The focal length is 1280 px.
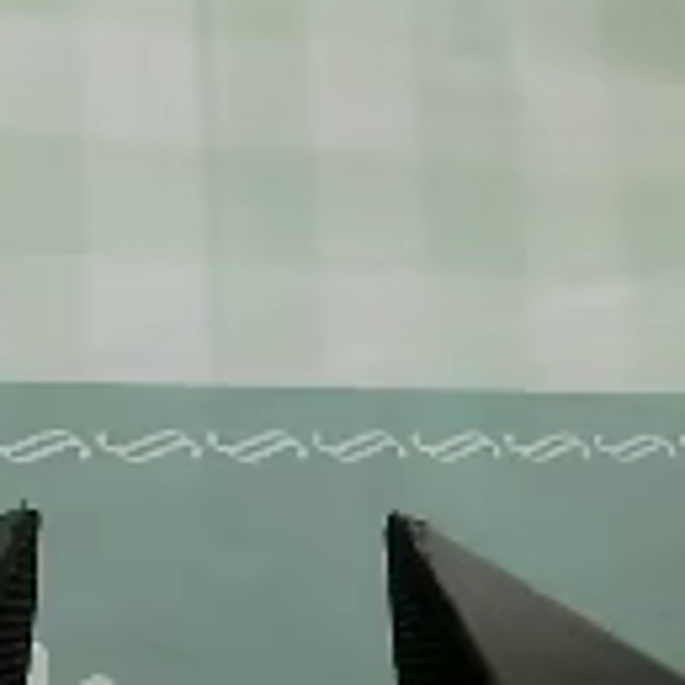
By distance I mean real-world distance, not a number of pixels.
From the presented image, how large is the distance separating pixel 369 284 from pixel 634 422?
10.7 centimetres

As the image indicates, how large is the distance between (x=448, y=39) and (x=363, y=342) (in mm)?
114

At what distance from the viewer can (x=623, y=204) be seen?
0.464 m

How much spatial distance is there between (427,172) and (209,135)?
0.077 meters

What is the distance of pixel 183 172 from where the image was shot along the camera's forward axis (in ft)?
1.305

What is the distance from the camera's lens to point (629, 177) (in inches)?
18.36

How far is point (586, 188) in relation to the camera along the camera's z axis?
0.458 metres

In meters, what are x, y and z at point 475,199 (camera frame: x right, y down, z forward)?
(0.045, -0.049, 0.439)

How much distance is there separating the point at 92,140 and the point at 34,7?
0.045 meters

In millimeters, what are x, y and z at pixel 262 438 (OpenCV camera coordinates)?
(-24, 29, 392)

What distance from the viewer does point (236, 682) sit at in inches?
14.65

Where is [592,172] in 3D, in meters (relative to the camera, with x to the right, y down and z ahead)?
(0.088, -0.060, 0.460)

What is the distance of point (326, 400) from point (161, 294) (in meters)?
0.062

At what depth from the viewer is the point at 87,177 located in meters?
0.384

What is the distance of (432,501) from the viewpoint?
16.18 inches

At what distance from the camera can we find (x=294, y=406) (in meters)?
0.398

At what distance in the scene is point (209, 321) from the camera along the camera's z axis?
39.2 centimetres

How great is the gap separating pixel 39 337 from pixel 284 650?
0.118m
